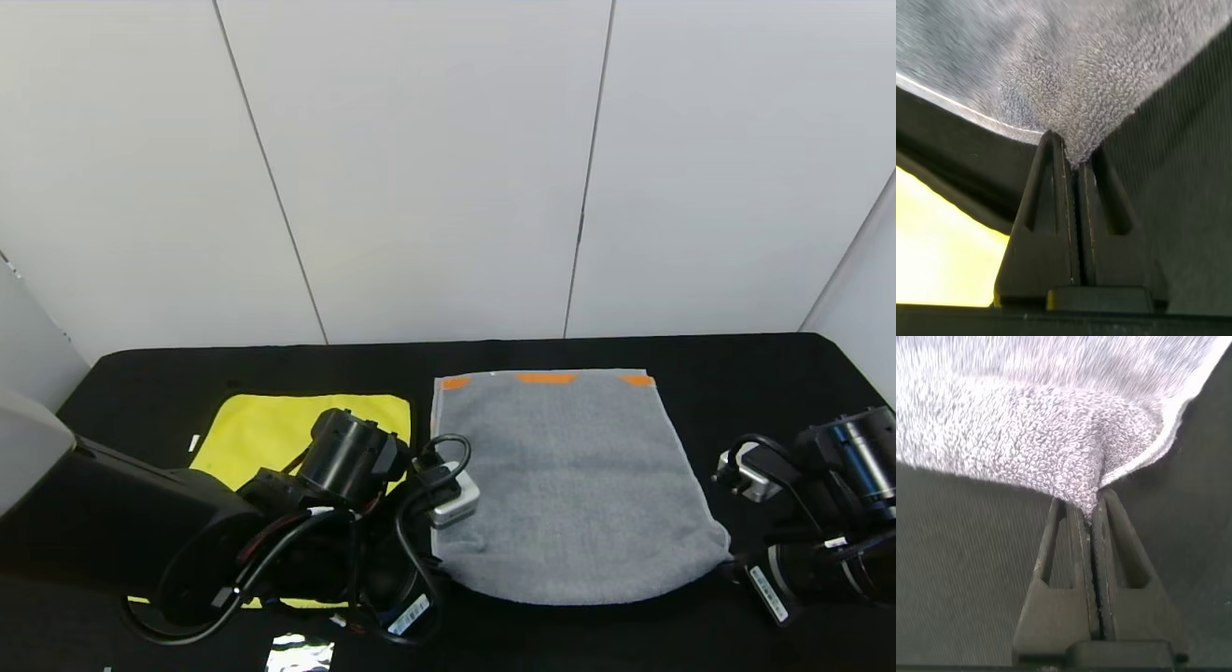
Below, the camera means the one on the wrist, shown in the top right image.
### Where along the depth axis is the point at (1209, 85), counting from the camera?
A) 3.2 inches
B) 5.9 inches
B)

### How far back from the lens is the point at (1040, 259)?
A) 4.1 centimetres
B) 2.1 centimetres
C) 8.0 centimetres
C)

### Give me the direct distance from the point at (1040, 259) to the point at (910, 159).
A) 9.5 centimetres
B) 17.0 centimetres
A)

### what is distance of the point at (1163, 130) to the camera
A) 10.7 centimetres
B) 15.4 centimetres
B)

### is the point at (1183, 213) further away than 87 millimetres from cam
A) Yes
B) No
A)

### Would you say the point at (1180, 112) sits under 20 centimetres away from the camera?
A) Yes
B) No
A)

